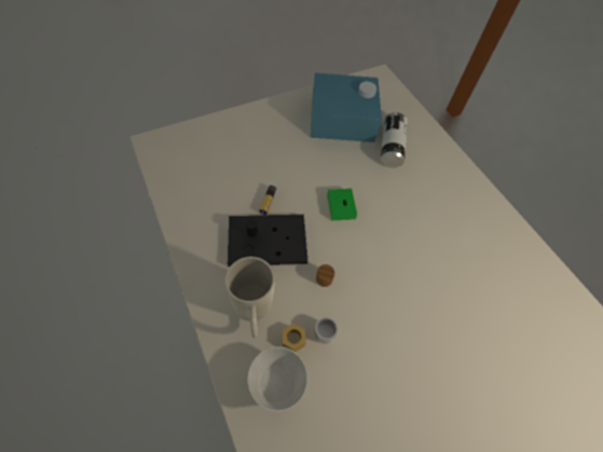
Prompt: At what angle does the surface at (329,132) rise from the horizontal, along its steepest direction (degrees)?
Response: About 90 degrees.

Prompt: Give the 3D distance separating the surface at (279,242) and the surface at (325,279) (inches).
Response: About 5 in.

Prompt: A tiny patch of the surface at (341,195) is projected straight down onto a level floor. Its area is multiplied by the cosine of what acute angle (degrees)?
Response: About 2 degrees.

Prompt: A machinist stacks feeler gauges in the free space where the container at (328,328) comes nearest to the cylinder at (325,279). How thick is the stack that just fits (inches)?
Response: About 3 in.

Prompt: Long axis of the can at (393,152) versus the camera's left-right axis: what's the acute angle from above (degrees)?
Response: About 79 degrees.

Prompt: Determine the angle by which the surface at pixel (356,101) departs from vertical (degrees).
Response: About 90 degrees.

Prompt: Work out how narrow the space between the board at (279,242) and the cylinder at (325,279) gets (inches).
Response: About 1 in.

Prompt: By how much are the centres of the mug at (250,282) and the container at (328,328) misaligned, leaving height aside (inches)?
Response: About 6 in.

